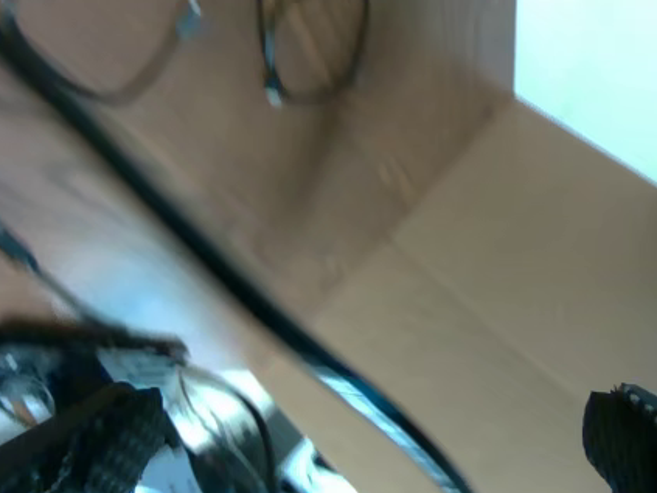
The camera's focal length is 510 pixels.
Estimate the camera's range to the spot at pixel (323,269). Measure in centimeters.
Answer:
approx. 94cm
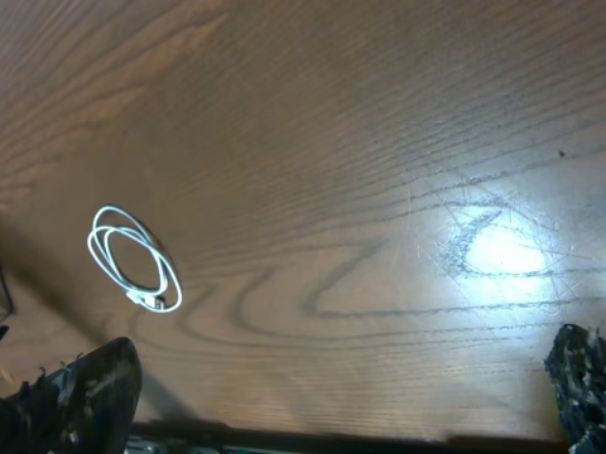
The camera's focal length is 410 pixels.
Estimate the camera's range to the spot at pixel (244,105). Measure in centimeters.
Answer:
approx. 29cm
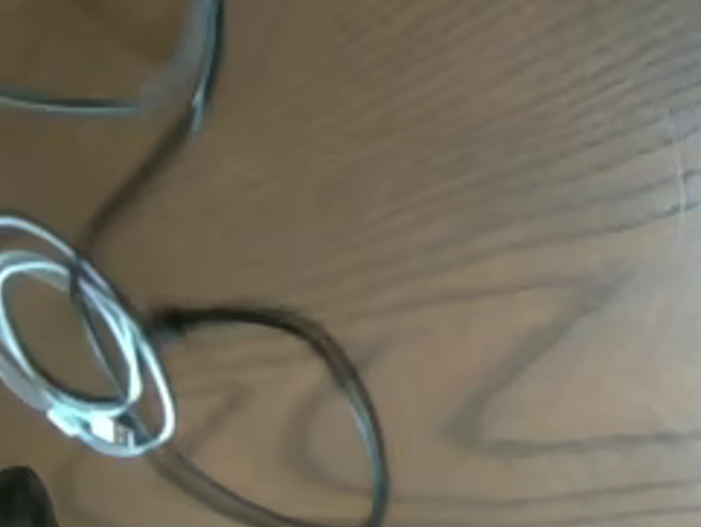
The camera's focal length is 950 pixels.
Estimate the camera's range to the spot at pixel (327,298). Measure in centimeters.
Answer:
approx. 37cm
